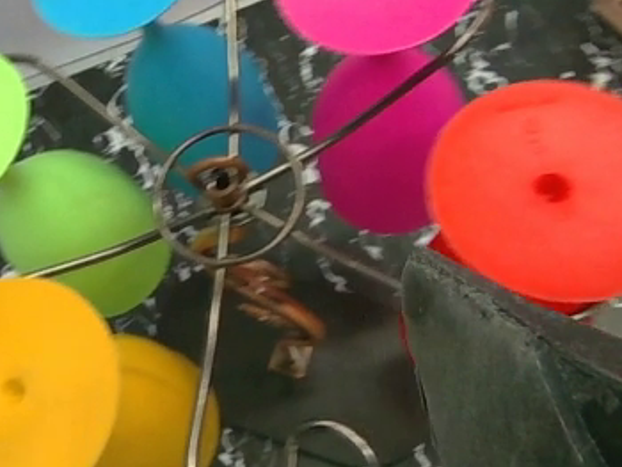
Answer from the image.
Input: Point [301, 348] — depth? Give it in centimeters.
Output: 53.4 cm.
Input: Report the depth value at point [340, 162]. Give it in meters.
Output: 0.352 m.
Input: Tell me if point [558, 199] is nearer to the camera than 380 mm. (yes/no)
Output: Yes.
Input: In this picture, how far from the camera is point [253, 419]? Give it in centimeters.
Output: 52.7 cm.
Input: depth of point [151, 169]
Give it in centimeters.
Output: 62.2 cm.
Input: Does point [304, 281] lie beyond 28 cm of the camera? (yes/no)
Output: Yes.
